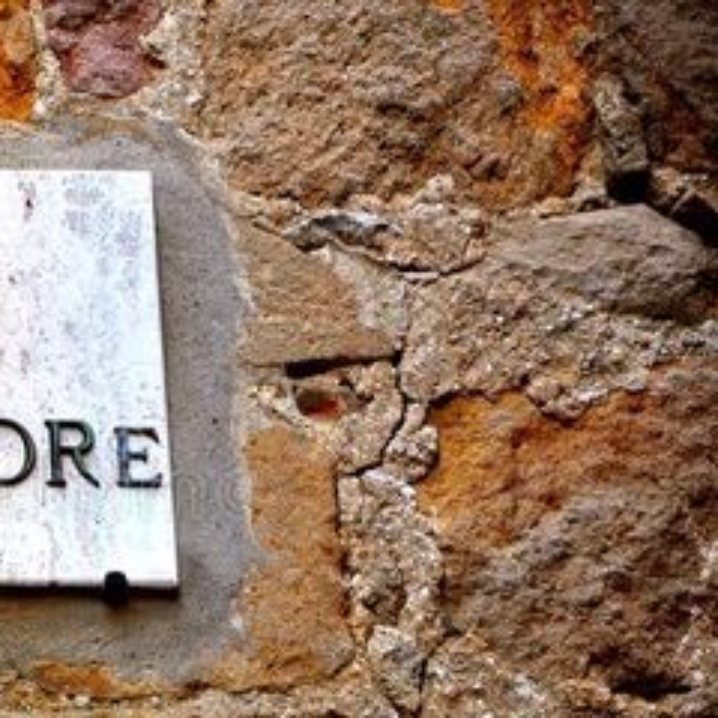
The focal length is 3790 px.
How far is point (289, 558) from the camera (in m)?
3.14
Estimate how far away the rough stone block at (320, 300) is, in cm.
322.5
